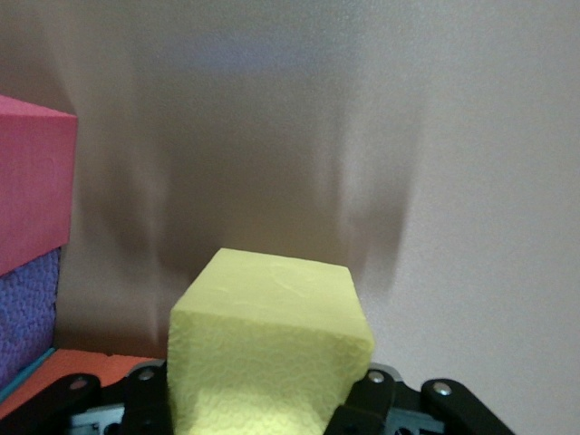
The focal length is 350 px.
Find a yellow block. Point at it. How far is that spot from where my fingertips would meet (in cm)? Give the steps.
Where the fingertips would meet: at (270, 354), depth ≈ 16.4 cm
Yellow block: at (270, 337), depth ≈ 10.1 cm
Ahead = object depth - fingertip depth = 10.1 - 16.4 = -6.3 cm
Right of the fingertips ≈ 0.4 cm
Down from the fingertips ≈ -2.9 cm
Straight-line distance = √(ahead² + right² + down²) = √((-6.3)² + 0.4² + (-2.9)²) = 6.9 cm
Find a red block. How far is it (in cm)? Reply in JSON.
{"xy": [37, 135], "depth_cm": 12.9}
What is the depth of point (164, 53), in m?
0.14
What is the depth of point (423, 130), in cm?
14.4
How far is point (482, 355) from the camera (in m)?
0.17
